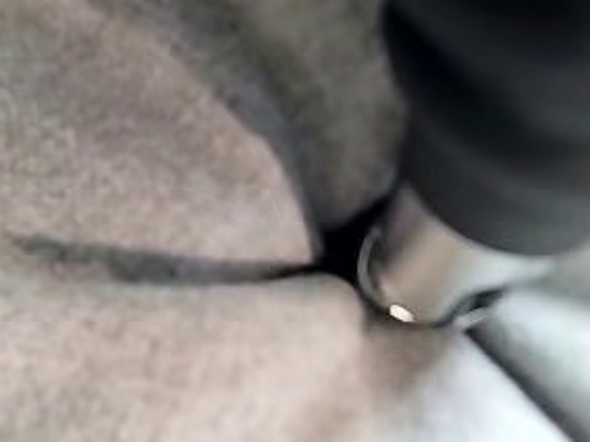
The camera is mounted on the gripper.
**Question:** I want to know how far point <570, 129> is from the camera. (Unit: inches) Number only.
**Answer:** 3

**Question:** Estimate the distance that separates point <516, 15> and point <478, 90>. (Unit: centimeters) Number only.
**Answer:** 1

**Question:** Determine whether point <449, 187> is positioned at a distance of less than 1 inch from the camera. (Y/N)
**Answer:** N.

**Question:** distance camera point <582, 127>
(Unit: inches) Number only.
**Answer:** 3

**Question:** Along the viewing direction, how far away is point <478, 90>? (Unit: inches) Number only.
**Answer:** 3

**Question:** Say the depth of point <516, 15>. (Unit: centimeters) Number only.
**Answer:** 6

